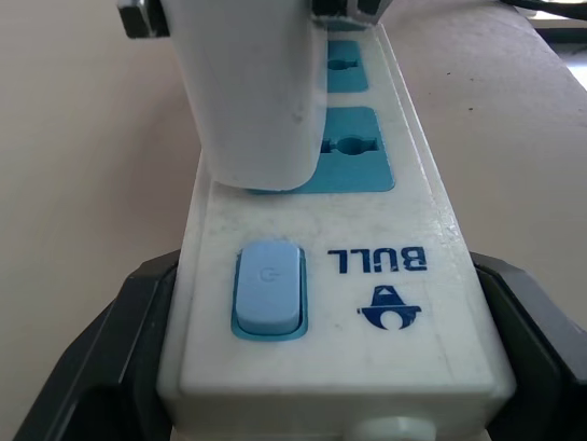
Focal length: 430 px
Input: Find the distance between the strip at 333,316 and the camera. Report lengths in cm.
Output: 7.3 centimetres
Input: From the surface at 368,105, how far is the surface at 476,263? Report lengths in cm.
Output: 5.3 centimetres
Input: Please report the distance between the lens and the surface at 513,424. Report lengths in cm.
Output: 6.9 centimetres
Input: distance camera the surface at 476,263
Report lengths in cm.
Output: 8.4 centimetres
